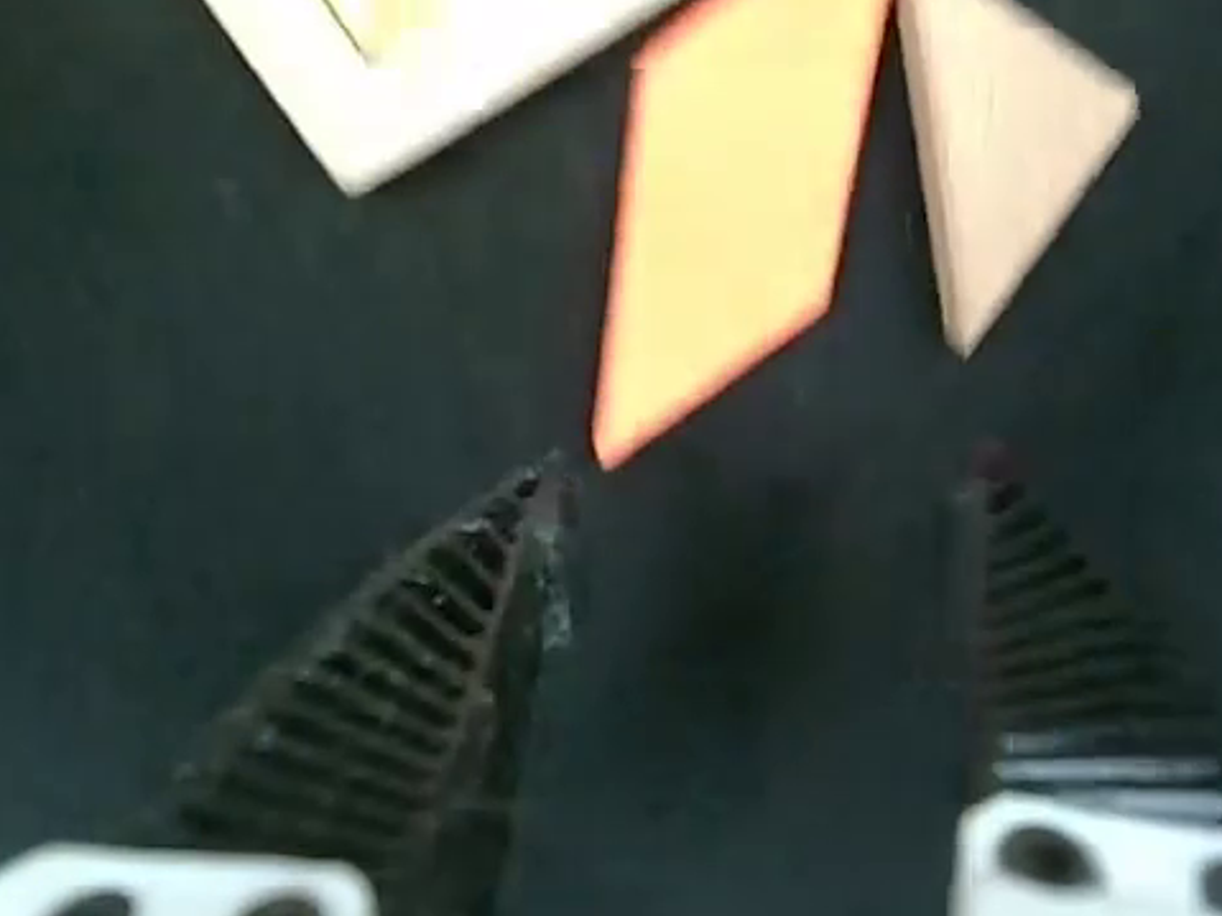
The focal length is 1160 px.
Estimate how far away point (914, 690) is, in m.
0.173
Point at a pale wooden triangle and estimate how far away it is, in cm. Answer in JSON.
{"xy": [1024, 118], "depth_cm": 14.0}
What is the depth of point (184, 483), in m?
0.146
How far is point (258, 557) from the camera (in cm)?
15.1
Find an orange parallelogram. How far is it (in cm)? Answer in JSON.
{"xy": [751, 88], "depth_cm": 13.5}
